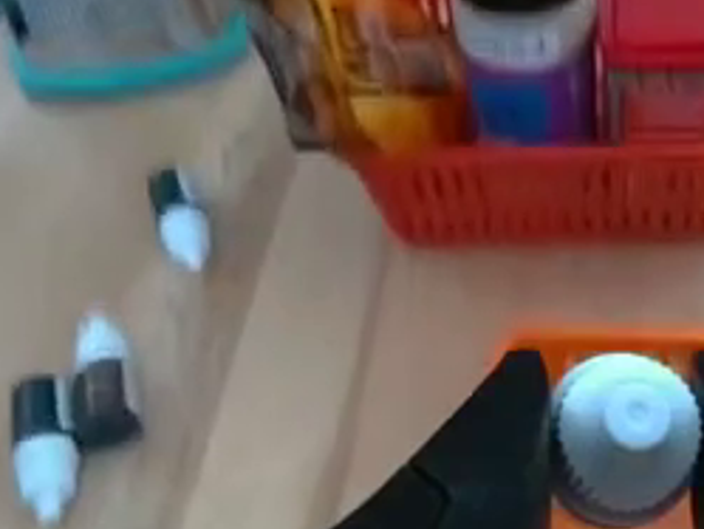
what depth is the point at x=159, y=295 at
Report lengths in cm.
I'd say 35.7cm.
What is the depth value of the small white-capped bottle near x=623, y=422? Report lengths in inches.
Around 3.5in.
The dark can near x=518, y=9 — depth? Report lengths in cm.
It's about 27.4cm away.
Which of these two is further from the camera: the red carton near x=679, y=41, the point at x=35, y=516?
The point at x=35, y=516 is more distant.
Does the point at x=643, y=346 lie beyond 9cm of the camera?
Yep
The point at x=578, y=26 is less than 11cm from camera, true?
Nope
